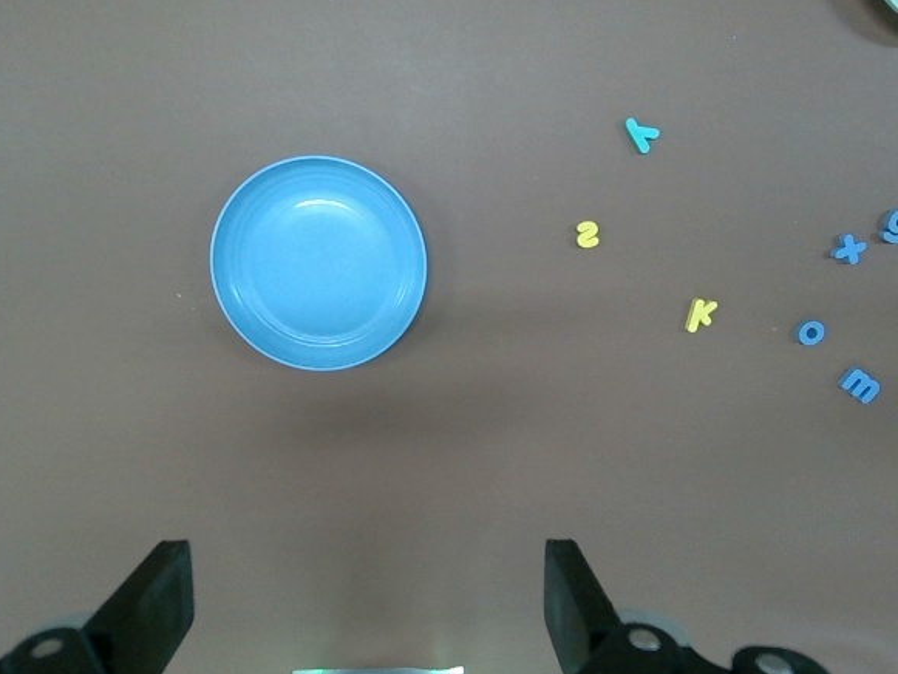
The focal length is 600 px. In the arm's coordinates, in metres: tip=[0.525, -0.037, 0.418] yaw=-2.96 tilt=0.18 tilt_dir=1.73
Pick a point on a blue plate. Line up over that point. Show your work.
Blue plate: at (320, 265)
Where the gripper would land: (397, 276)
Gap right in the picture ~ -0.072 m
Gap up in the picture ~ 0.012 m
Picture right, in the arm's axes = (cos(yaw), sin(yaw)) = (cos(-2.96), sin(-2.96)) = (-0.984, -0.181)
Picture up, in the arm's axes = (-sin(yaw), cos(yaw)) = (0.181, -0.984)
Move = gap right * picture right + gap up * picture up = -0.072 * (-0.984, -0.181) + 0.012 * (0.181, -0.984) = (0.073, 0.001) m
New position = tip + move = (0.525, -0.037) + (0.073, 0.001) = (0.598, -0.036) m
Length of the move = sqrt(0.073**2 + 0.001**2) = 0.073 m
Lined up before moving (within 0.02 m)? 0.073 >= 0.02, so no
